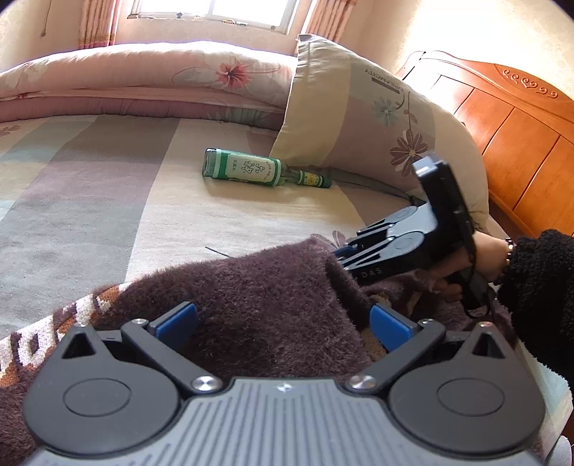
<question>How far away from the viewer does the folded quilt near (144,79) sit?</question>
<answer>about 57.5 centimeters</answer>
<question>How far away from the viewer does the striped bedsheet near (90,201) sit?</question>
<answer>about 32.9 centimeters</answer>
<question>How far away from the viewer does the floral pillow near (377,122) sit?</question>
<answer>about 54.3 centimeters</answer>
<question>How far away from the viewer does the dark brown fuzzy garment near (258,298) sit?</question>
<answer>about 18.5 centimeters</answer>
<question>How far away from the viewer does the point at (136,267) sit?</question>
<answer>about 27.4 centimeters</answer>
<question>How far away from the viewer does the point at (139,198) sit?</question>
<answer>about 36.5 centimeters</answer>
